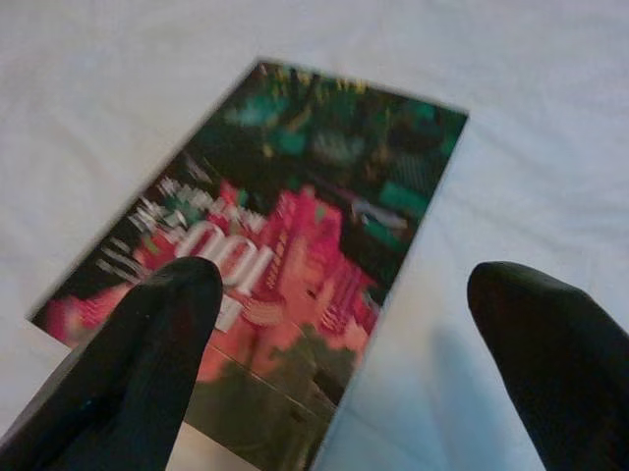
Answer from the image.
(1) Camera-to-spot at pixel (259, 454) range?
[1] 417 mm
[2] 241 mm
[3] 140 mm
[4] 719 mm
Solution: 3
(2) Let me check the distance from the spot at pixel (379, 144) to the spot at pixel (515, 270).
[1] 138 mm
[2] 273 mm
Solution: 1
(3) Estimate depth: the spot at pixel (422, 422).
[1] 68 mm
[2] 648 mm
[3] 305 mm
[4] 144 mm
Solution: 4
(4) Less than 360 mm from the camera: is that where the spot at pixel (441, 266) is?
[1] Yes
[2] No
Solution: 1
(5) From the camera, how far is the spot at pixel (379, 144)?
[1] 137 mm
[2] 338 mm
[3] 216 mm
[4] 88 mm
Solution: 3
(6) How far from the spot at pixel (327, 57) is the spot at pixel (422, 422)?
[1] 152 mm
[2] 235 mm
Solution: 2
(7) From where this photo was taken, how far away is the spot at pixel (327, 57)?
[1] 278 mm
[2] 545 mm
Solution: 1
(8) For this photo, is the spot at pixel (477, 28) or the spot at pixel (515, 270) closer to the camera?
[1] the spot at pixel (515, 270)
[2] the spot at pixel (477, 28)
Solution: 1
